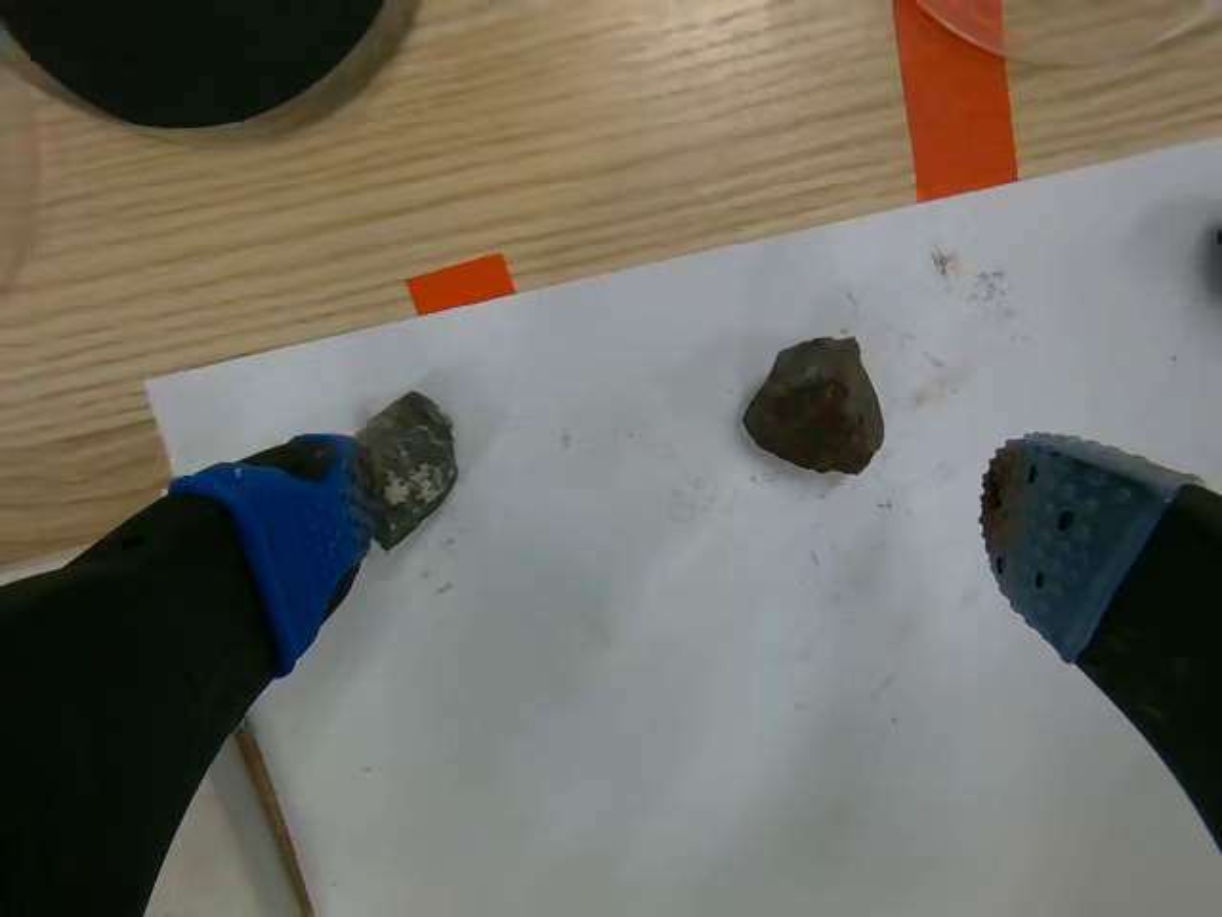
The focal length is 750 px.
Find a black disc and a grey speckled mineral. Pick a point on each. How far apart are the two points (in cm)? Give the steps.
Black disc: at (182, 46), depth ≈ 13.4 cm
Grey speckled mineral: at (405, 465), depth ≈ 13.5 cm
Gap across the image ≈ 8.5 cm
Depth gap = 13.5 − 13.4 = 0.1 cm
Straight-line distance = √(gap across the image² + depth gap²) = √(8.5² + 0.1²) = 8.5 cm
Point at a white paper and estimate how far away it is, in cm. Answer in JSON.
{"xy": [764, 726], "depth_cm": 16.6}
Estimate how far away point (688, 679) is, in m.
0.164
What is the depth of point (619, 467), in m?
0.155
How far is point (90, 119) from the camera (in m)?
0.142
